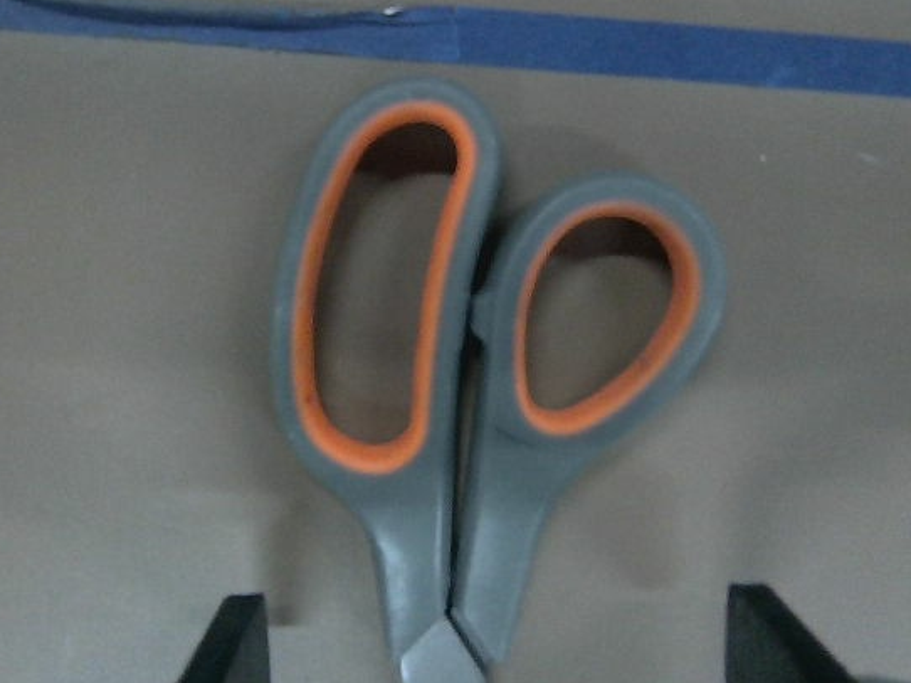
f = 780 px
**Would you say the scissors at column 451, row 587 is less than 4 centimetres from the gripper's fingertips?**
Yes.

